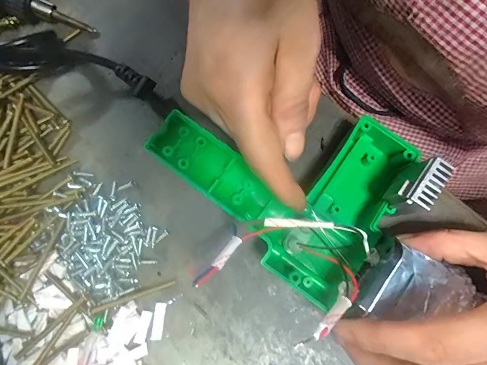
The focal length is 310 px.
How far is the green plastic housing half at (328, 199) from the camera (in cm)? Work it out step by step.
Edges: (167, 115), (363, 263)
Actual span ≈ 16.2 cm
Span in pixels = √((363 − 167)² + (263 − 115)²) = 246 px
Distance from the camera = focal length × actual span ÷ span in pixels = 310 × 16.2 ÷ 246 = 20.4 cm
